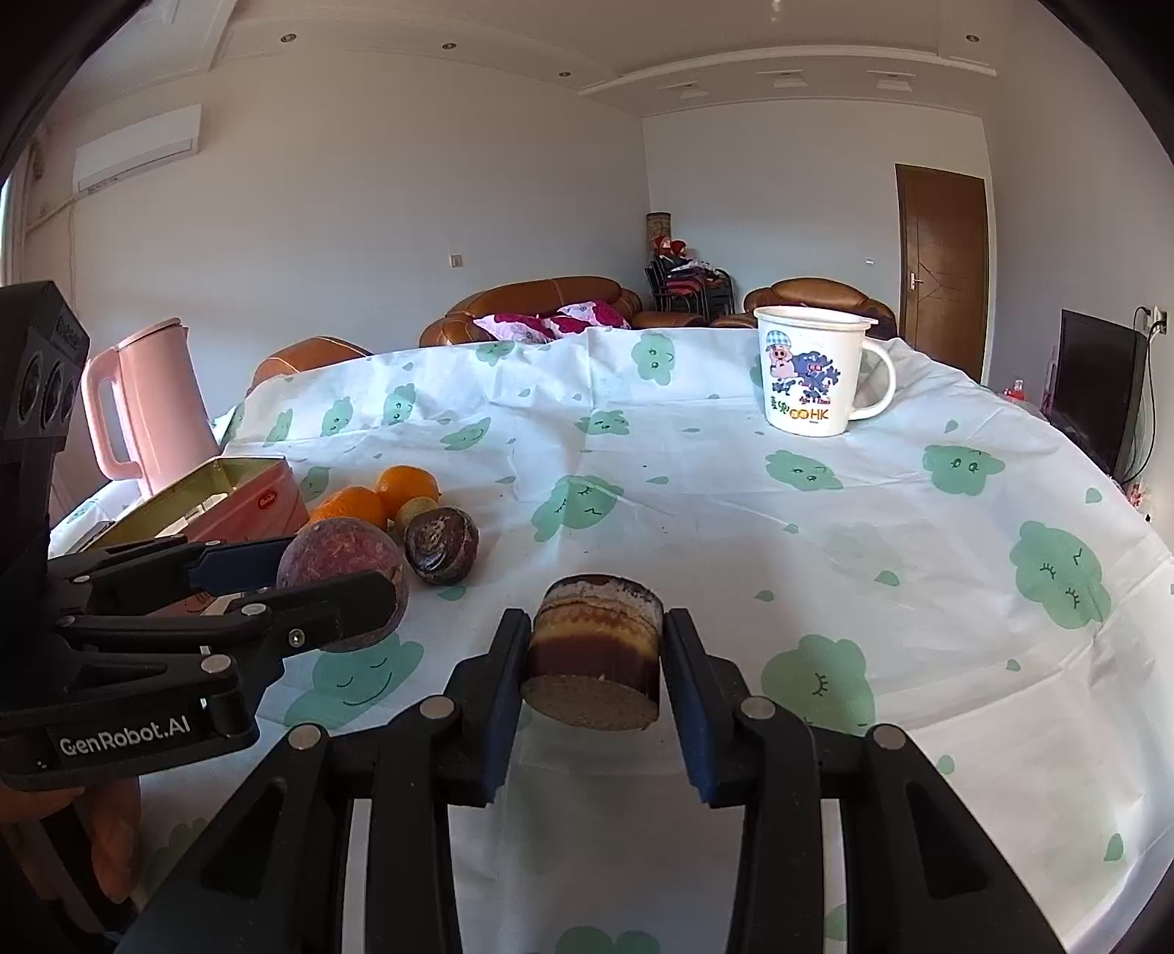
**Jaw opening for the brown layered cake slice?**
Approx. 3.1 cm

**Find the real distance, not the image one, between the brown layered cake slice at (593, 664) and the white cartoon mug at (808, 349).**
Approx. 30.1 cm

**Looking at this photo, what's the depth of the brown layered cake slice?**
Approx. 9.4 cm

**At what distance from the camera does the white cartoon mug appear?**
Approx. 29.7 cm

